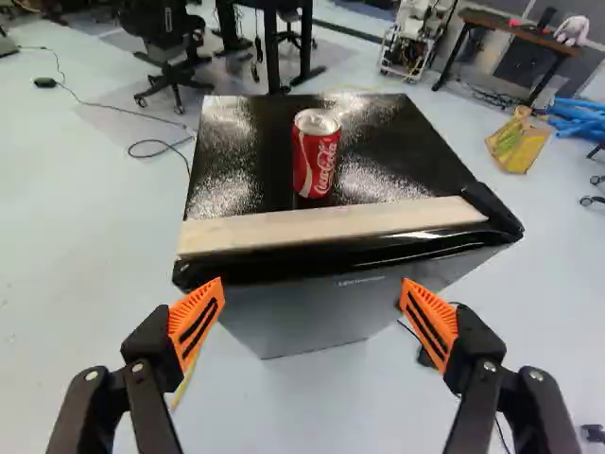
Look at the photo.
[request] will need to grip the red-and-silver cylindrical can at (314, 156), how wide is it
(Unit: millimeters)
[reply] 54 mm
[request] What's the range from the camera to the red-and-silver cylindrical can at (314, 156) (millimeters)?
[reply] 274 mm
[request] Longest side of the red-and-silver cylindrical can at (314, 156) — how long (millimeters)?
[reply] 115 mm
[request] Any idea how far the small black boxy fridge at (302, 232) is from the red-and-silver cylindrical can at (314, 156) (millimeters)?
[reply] 96 mm
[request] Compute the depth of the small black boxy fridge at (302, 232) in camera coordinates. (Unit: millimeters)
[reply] 299 mm
